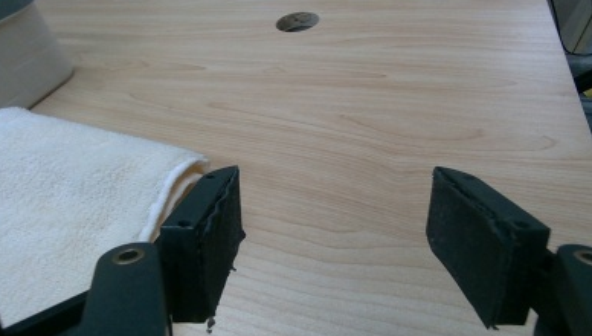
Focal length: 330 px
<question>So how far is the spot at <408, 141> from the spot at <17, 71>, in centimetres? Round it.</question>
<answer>Roughly 35 cm.</answer>
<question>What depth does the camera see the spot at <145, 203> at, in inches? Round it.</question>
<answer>Roughly 6 in.</answer>
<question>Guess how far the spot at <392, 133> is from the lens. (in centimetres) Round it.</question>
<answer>Maybe 23 cm.</answer>
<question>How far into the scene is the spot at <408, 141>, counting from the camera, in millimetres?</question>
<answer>Roughly 220 mm.</answer>
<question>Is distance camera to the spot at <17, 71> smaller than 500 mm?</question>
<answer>Yes.</answer>
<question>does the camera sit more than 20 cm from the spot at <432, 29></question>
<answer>Yes.</answer>
